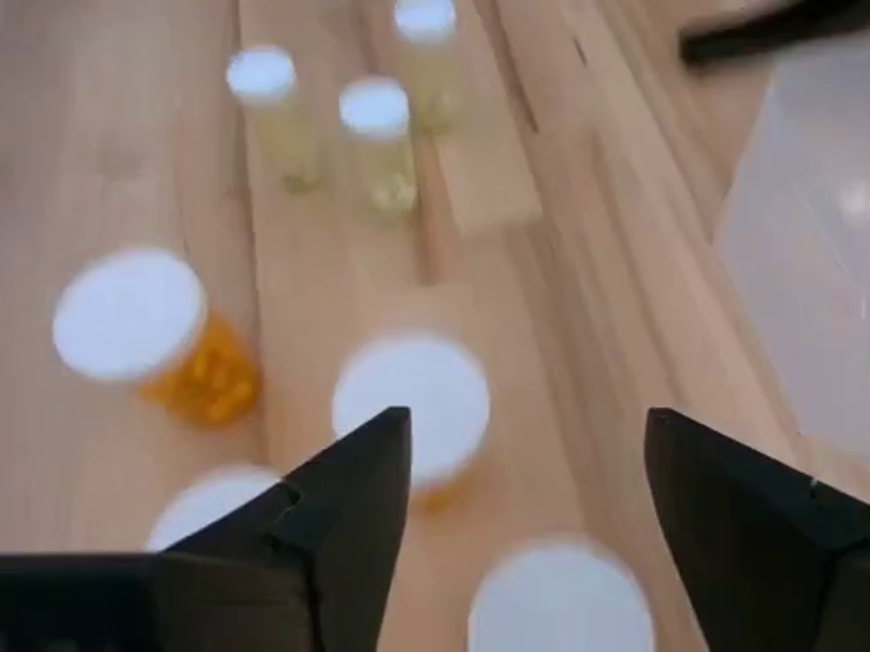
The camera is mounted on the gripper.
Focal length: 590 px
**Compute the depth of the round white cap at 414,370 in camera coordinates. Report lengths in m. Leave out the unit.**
0.171

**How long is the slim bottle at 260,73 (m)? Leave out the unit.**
0.065

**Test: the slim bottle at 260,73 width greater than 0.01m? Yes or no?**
Yes.

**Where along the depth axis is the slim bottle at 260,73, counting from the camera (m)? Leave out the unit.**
0.232

